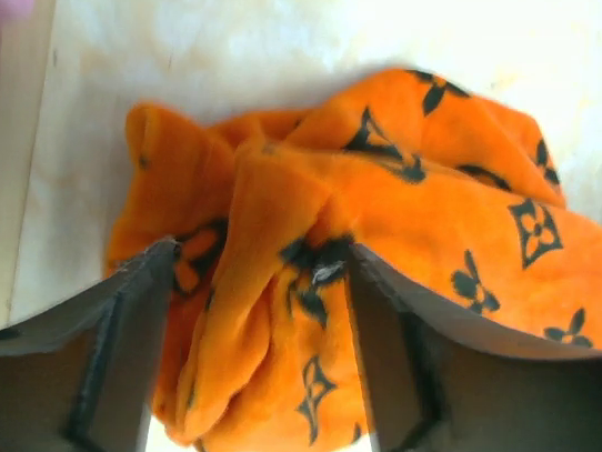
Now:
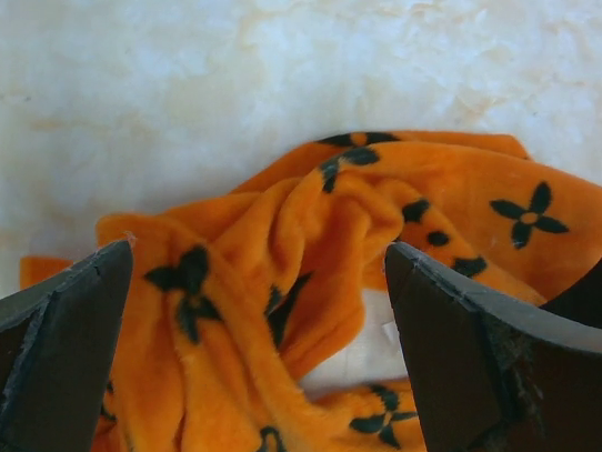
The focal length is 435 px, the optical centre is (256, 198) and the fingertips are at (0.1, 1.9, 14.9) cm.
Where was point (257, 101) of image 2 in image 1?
[358, 0]
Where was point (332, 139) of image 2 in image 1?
[416, 72]
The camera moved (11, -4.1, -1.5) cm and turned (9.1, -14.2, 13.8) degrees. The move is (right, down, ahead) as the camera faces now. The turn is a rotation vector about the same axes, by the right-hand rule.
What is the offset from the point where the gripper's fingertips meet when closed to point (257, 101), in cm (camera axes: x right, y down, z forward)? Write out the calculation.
Match in image 1: (358, 0)
Lens distortion: small
Corrected for the turn = (358, 0) rotated by (-9.1, 14.2, -13.8) degrees = (425, 35)
Disparity in x = 425 - 257 = 168 px
Pixels from centre = 425 - 256 = 169 px
Depth = (focal length × move right - pixels from centre × move ahead) / disparity = (435 × 11 - 169 × (-1.5)) / 168 = (4785 - (-253.5)) / 168 = 5038.5 / 168 = 30.0 cm
Right of the camera = (x - centre x) × depth / focal length = (257 - 256) × 30.0 / 435 = 0.1 cm
Down from the camera = (y - centre y) × depth / focal length = (101 - 198) × 30.0 / 435 = -6.7 cm
From the fingertips = (right, down, depth) - fingertips = (0.1, -6.7, 30.0) - (0.1, 1.9, 14.9) = (0.0, -8.6, 15.1) cm
Would the fingertips close on that exact spot? no
